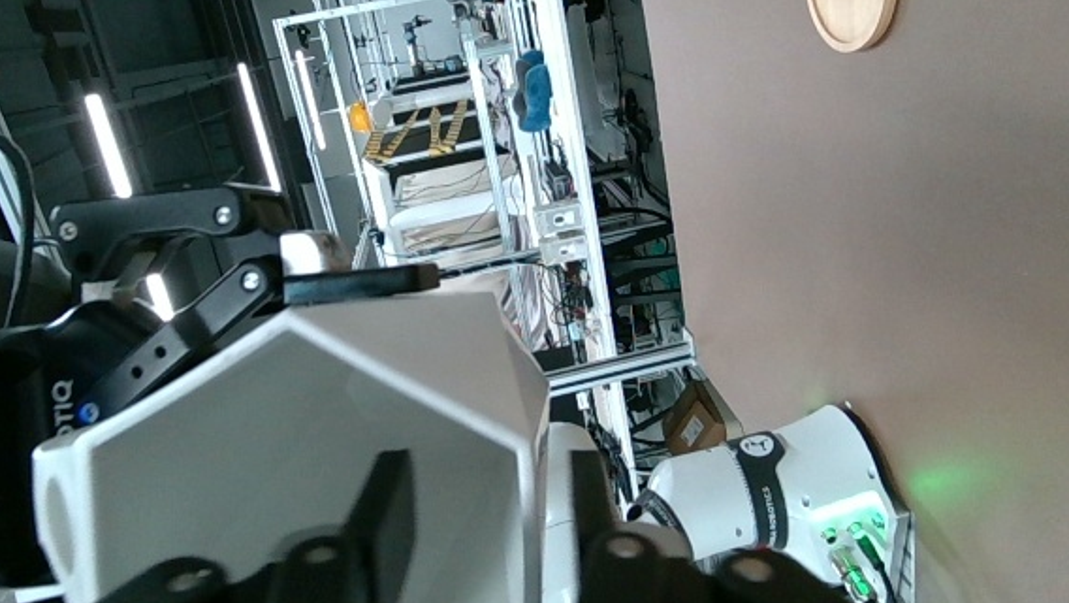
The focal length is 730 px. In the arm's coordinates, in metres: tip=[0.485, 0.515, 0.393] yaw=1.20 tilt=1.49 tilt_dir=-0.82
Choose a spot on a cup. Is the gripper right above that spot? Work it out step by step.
Cup: at (307, 468)
Spot straight below the gripper: (487, 488)
Offset right in the picture ≈ -0.013 m
Offset up in the picture ≈ -0.010 m (measured parallel to the ground, though from here the point appears above the landing spot)
Picture right, in the arm's axes = (cos(yaw), sin(yaw)) = (cos(1.20), sin(1.20)) = (0.362, 0.932)
Picture up, in the arm's axes = (-sin(yaw), cos(yaw)) = (-0.932, 0.362)
Move = offset right × picture right + offset up × picture up = -0.013 × (0.362, 0.932) + (-0.010) × (-0.932, 0.362) = (0.005, -0.016) m
Target = tip + move = (0.485, 0.515) + (0.005, -0.016) = (0.490, 0.499) m
Distance to move = √(0.005² + (-0.016)²) = 0.017 m
Lined up (within 0.02 m)? 0.017 < 0.02, so yes
